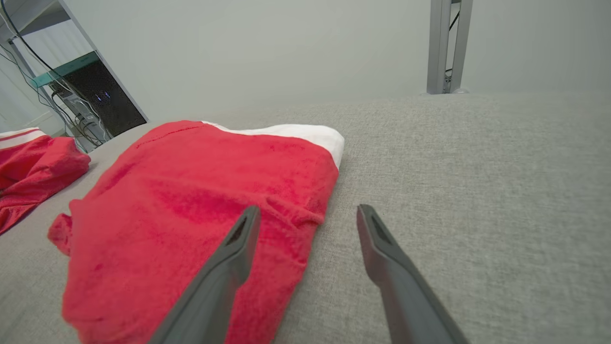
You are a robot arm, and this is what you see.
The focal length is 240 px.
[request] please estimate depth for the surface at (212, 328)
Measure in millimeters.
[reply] 60
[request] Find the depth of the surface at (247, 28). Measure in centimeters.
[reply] 58.2
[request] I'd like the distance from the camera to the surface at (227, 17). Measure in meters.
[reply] 0.583
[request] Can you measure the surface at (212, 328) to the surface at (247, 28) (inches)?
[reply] 25.7
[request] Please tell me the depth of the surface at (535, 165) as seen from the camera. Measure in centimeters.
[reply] 14.6
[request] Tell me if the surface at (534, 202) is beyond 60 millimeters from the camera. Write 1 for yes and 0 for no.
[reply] 1
